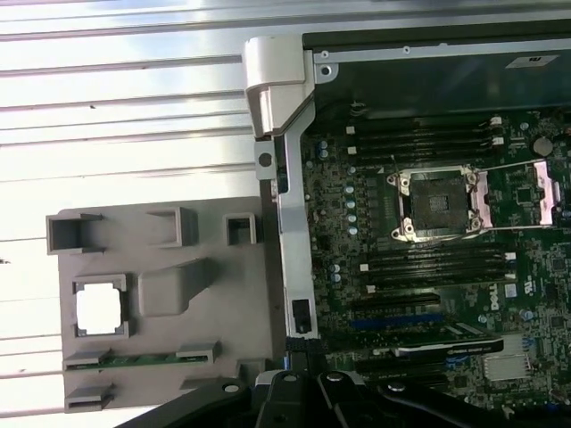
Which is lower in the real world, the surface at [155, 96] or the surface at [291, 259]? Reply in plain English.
It's the surface at [155, 96].
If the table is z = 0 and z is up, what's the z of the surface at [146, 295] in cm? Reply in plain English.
Its height is 14.0 cm.
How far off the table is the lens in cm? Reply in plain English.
The camera is at 37.1 cm.
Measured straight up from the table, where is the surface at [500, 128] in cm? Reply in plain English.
It's 3.3 cm up.
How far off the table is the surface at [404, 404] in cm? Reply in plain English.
It's 26.7 cm up.
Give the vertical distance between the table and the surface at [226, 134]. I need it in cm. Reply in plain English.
It's 0.0 cm up.
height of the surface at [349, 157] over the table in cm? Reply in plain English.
It's 2.2 cm up.
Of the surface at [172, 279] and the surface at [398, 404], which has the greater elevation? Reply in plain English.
The surface at [398, 404] is higher.
